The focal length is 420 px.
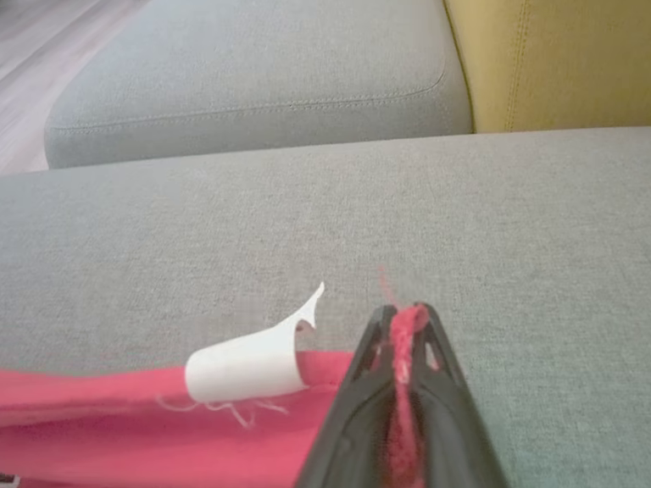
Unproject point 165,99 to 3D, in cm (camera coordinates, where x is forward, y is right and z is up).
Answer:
(55.3, -18.7, 17.1)

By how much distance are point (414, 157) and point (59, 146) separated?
47.1 centimetres

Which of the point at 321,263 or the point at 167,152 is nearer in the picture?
the point at 321,263

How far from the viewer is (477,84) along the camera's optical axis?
496mm

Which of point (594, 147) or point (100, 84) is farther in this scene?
point (100, 84)

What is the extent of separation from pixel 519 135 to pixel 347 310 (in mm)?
247

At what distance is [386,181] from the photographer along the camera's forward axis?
0.309 m

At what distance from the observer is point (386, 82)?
504 mm

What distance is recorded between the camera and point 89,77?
0.618 metres

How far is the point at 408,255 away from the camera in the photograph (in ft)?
0.809

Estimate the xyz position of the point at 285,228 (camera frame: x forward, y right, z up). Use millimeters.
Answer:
(285, -25, 10)

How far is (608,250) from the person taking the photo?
22.3cm

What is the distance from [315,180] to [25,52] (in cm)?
216.6

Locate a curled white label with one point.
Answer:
[246,365]

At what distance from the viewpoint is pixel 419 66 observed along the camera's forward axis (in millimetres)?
520

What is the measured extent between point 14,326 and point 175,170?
0.172 m

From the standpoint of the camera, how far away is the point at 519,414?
0.169 m

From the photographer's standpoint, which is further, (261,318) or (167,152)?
(167,152)
